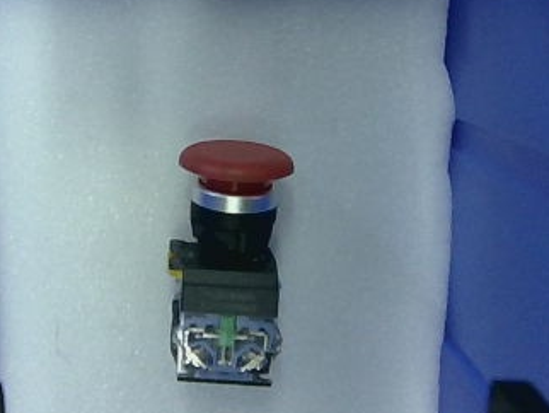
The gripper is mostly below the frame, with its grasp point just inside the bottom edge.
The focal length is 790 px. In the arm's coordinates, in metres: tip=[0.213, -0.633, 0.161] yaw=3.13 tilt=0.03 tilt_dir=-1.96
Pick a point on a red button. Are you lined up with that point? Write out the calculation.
Red button: at (231, 166)
Going straight down, the gripper lands at: (228, 262)
Error right in the picture ≈ 0.001 m
Error up in the picture ≈ 0.033 m
Picture right, in the arm's axes = (cos(yaw), sin(yaw)) = (cos(3.13), sin(3.13)) = (-1.000, 0.012)
Picture up, in the arm's axes = (-sin(yaw), cos(yaw)) = (-0.012, -1.000)
Move = error right × picture right + error up × picture up = 0.001 × (-1.000, 0.012) + 0.033 × (-0.012, -1.000) = (-0.001, -0.033) m
Target = tip + move = (0.213, -0.633) + (-0.001, -0.033) = (0.212, -0.666) m
Distance to move = √((-0.001)² + (-0.033)²) = 0.033 m
Lined up (within 0.02 m)? 0.033 ≥ 0.02, so no
